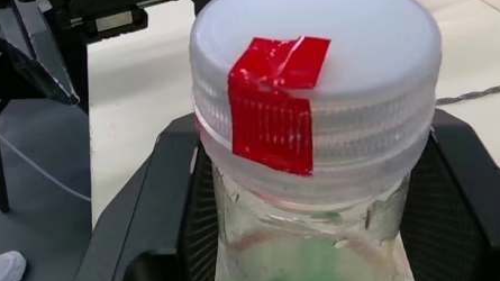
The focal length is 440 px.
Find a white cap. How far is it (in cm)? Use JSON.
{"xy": [370, 98], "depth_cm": 5.5}
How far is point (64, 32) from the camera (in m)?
0.217
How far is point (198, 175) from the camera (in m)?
0.067
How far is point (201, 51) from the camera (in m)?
0.062
